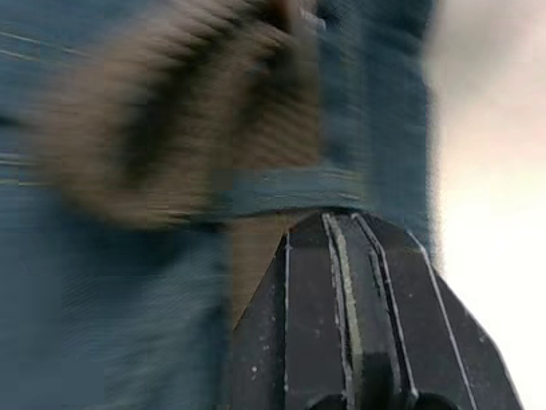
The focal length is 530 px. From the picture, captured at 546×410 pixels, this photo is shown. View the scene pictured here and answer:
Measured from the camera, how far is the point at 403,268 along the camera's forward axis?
0.226 ft

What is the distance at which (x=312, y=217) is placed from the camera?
0.086 meters

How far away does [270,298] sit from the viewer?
67mm

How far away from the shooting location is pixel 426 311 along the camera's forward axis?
6.3 centimetres

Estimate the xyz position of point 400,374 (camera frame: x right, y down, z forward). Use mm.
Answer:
(14, 19, 57)

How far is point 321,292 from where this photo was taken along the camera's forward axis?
6.5 centimetres

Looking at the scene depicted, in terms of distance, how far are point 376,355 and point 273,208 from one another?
0.191ft

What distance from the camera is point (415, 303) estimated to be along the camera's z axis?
0.064 metres

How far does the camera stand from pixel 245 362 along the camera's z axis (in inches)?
2.38

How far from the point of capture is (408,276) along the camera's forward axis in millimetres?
68

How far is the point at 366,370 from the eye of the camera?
0.059 m

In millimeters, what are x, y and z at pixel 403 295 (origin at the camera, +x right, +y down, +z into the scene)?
(16, 11, 65)

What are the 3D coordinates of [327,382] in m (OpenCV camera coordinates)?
(0.006, 0.019, 0.055)
